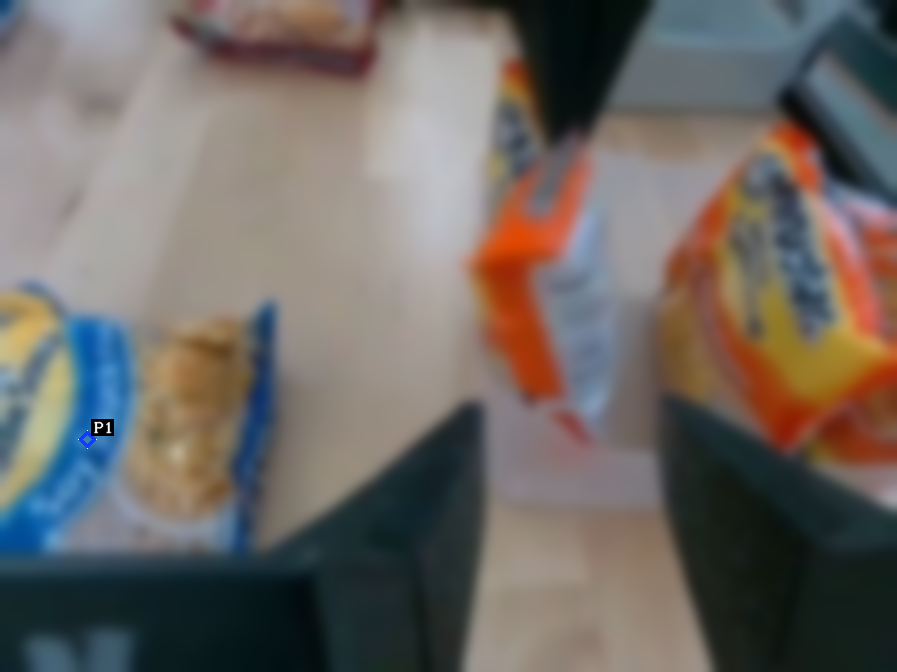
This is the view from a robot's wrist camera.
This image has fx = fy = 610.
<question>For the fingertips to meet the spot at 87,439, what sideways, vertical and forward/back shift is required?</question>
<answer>5.9 in left, 1.9 in down and 3.1 in forward.</answer>
